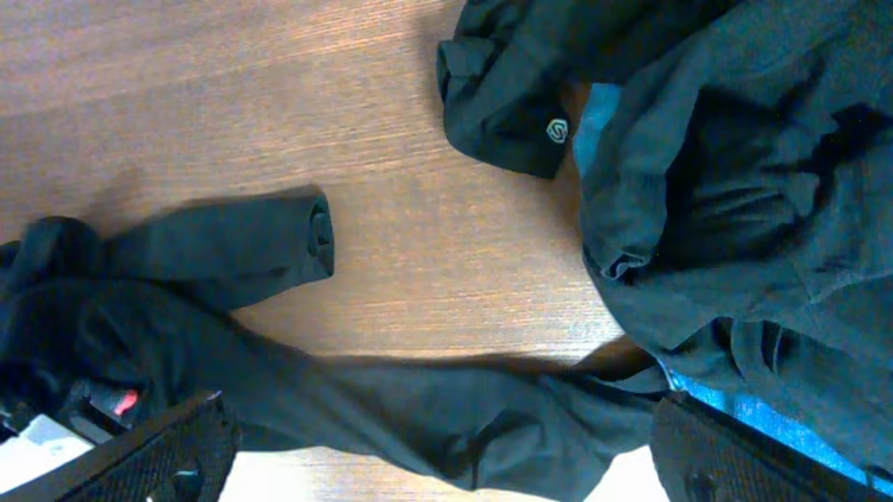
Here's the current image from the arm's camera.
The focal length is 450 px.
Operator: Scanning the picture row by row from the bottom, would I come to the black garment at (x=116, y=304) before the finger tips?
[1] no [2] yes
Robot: 1
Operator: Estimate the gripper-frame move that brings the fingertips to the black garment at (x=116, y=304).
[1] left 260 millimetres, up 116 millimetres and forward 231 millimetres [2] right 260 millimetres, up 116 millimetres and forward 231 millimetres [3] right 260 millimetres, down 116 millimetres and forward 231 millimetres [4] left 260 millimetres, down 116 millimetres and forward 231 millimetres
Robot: 4
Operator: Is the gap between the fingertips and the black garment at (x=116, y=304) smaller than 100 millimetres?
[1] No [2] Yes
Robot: 1
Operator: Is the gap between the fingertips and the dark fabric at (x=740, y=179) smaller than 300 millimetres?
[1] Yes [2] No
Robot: 1
